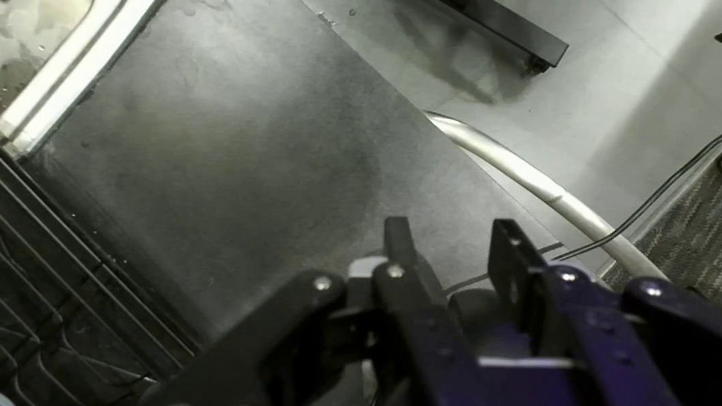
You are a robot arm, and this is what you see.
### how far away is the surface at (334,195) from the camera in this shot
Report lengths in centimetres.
44.4

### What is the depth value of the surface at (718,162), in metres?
1.313

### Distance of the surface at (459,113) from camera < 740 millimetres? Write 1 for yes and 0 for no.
0

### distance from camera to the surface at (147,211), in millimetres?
449

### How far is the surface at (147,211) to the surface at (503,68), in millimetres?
1094

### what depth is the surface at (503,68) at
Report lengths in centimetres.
131.0

